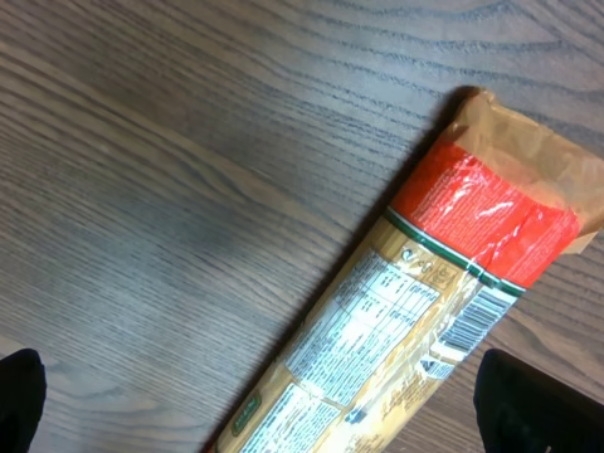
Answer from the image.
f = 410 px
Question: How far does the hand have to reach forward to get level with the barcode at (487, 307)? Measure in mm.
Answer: 93

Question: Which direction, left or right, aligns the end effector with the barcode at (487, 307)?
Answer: right

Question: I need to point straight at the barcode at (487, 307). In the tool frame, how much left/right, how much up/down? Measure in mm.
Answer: right 117, then down 52

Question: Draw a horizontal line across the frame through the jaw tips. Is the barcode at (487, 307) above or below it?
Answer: above

